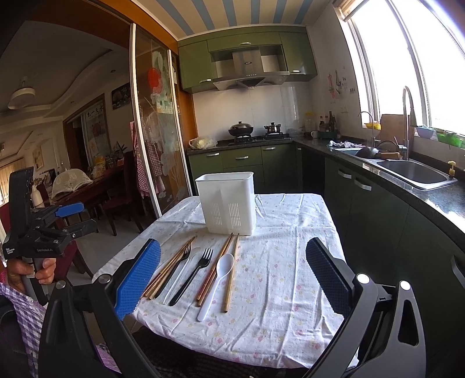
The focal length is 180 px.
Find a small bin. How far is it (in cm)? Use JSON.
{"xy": [226, 196], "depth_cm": 43.9}
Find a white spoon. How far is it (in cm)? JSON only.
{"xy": [225, 264], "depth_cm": 36.5}
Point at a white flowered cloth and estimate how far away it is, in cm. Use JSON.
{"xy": [280, 320], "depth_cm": 21.9}
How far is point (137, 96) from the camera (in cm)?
109.2
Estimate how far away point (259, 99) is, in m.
2.292
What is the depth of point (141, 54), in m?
1.081
